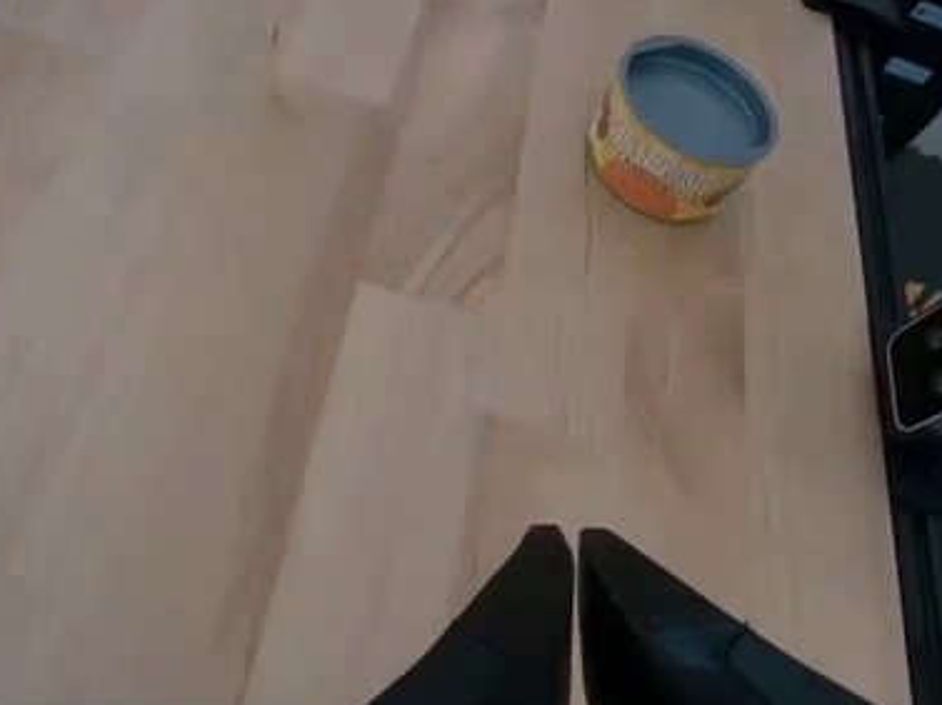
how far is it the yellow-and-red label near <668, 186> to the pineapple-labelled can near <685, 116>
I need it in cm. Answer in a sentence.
The distance of the yellow-and-red label near <668, 186> from the pineapple-labelled can near <685, 116> is about 2.8 cm.
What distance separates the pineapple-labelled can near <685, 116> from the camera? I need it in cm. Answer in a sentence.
The range from the camera to the pineapple-labelled can near <685, 116> is 30.1 cm.
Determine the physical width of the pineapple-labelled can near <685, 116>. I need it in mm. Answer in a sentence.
To grasp the pineapple-labelled can near <685, 116>, the gripper must open about 58 mm.
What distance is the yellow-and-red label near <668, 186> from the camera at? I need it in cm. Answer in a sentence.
The estimated depth of the yellow-and-red label near <668, 186> from the camera is 29.8 cm.
